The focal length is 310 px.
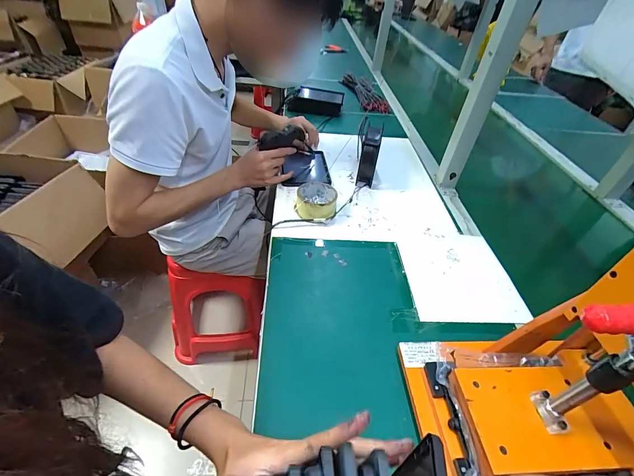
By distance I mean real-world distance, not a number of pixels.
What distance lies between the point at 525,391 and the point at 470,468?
0.357 ft

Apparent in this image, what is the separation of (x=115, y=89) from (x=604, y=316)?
65.9 centimetres

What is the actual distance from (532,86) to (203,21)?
166.3 centimetres

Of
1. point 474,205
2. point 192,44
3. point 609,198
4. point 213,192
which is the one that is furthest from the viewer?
point 474,205

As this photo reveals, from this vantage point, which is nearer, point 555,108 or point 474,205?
point 474,205

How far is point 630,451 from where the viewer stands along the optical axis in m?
0.321

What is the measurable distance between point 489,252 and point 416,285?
0.596ft

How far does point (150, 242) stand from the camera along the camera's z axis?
134.1 centimetres

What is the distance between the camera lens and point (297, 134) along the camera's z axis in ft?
2.386

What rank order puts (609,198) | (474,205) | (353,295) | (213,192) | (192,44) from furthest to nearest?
(474,205)
(609,198)
(213,192)
(192,44)
(353,295)

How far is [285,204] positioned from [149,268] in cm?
95.9

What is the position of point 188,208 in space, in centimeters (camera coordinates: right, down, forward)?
(-28.0, -6.4, 68.4)

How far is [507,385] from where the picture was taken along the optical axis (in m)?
0.361

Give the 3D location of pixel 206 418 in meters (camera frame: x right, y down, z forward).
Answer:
(-0.111, 0.181, 0.313)

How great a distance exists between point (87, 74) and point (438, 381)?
1.953 metres

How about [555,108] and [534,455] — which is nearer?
[534,455]

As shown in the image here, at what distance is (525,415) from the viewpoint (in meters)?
0.339

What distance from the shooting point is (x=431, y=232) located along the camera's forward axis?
0.648 meters

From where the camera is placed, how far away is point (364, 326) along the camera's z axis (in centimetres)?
48.2

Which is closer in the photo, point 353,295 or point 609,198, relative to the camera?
point 353,295

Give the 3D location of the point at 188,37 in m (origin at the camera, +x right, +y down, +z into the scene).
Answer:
(-0.235, -0.369, 0.576)

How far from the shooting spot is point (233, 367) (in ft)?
3.766

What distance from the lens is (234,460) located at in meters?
0.264
